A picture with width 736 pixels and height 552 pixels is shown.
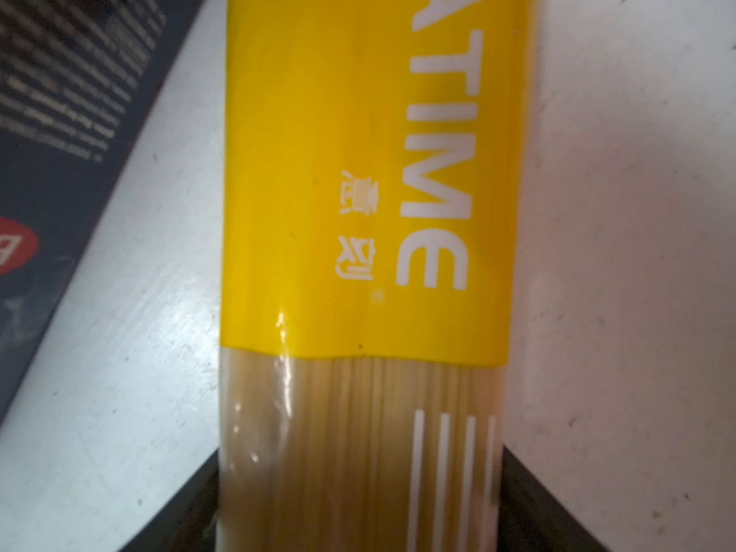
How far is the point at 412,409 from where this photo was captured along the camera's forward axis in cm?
6.6

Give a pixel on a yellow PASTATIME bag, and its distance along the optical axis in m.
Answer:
[361,191], 0.068 m

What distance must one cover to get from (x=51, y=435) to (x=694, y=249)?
208mm

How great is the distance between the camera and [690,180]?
0.323 feet

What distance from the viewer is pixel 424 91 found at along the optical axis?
68mm

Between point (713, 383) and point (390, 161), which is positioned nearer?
point (390, 161)

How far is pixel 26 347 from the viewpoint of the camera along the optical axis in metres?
0.087

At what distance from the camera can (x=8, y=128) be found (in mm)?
59

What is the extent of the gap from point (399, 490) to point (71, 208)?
107 mm

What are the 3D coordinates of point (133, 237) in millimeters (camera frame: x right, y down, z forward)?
(-73, -11, 93)

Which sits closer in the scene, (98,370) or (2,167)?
(2,167)

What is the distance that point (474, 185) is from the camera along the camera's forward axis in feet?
0.223

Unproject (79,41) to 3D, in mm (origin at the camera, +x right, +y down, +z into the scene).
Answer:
(-63, -48, 64)

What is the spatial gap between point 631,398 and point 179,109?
163 mm

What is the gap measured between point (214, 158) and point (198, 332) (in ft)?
0.167

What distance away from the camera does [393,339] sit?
67 millimetres

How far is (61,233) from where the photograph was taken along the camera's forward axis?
8.1 centimetres

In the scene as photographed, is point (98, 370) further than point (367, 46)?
Yes
